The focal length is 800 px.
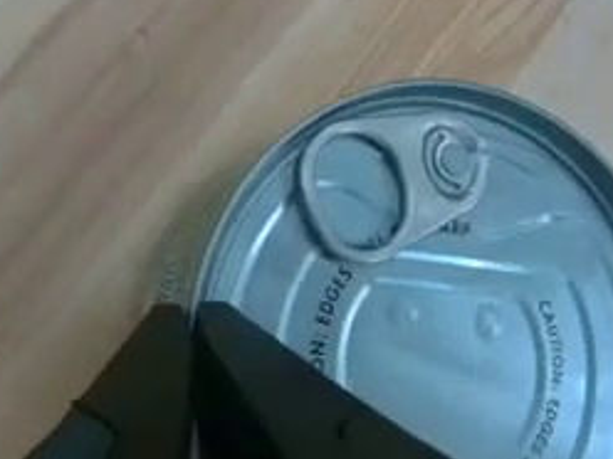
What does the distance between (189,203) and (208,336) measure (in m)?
0.041

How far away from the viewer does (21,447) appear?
11.6cm

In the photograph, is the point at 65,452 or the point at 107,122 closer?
the point at 65,452

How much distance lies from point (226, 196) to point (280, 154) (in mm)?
16

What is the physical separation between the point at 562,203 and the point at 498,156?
0.52 inches

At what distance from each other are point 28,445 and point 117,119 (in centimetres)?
5.3

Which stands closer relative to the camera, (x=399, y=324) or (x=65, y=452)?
(x=65, y=452)

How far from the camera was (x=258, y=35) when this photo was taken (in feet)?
0.450

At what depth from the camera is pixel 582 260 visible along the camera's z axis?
140 mm

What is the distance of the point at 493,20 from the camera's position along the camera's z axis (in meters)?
0.158

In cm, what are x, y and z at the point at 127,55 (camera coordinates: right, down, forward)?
(-2.9, -2.8, 12.7)

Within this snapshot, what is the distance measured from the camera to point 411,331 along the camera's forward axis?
0.128 metres

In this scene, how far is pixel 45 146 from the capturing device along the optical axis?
120mm

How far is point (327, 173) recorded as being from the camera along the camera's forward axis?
0.124 metres

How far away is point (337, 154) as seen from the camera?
0.125 metres

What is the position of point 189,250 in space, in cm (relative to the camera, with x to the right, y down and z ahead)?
(-1.9, 0.3, 12.9)

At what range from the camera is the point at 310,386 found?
0.081 m

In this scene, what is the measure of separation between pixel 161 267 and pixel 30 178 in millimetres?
25

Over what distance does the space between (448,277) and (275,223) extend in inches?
1.13

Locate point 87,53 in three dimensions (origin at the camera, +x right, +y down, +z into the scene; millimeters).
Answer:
(-35, -28, 124)
